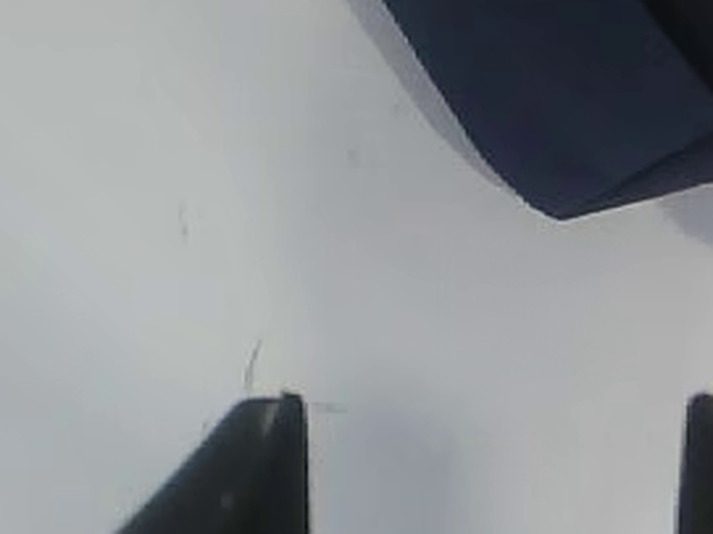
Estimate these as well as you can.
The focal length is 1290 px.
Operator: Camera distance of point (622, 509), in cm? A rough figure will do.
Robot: 40 cm
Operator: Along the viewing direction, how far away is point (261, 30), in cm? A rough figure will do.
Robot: 39 cm
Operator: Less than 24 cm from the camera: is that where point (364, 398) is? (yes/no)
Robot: No
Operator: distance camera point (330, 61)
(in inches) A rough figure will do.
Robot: 16 in
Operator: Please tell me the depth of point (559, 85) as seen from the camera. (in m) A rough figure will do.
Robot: 0.32 m
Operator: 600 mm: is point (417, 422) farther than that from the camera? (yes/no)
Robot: No
